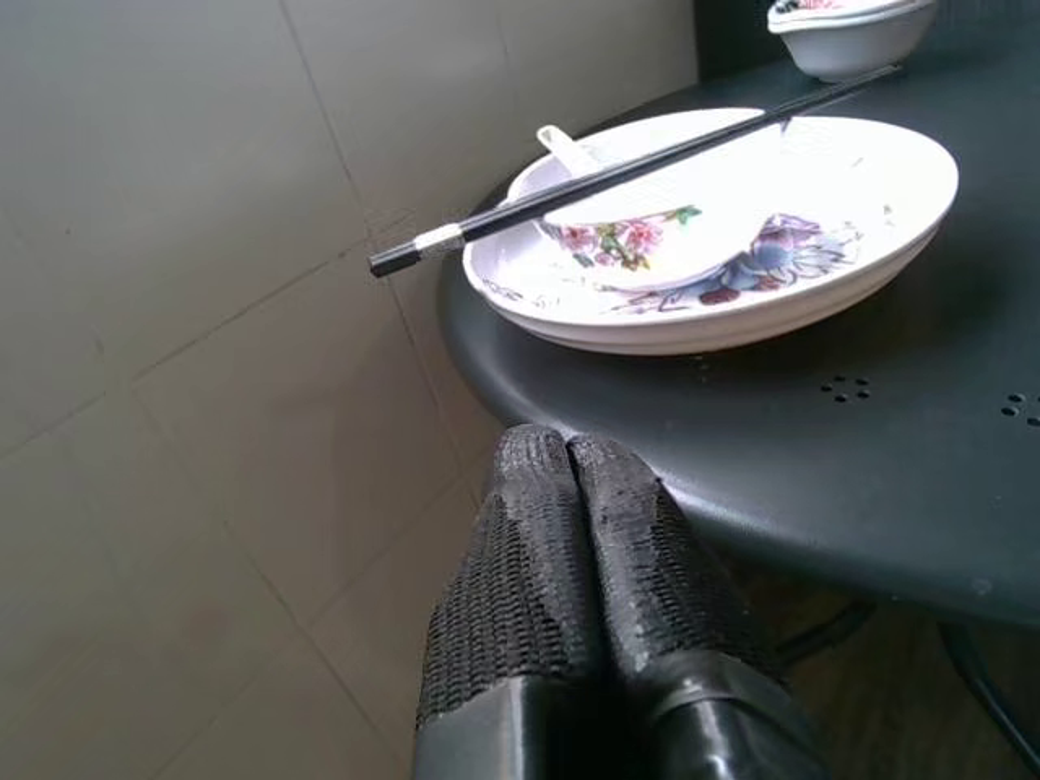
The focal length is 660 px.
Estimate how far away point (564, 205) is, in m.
0.278
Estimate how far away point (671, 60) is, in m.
0.748
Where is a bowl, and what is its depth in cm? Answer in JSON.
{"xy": [839, 39], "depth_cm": 49.0}
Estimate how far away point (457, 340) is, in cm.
34.5
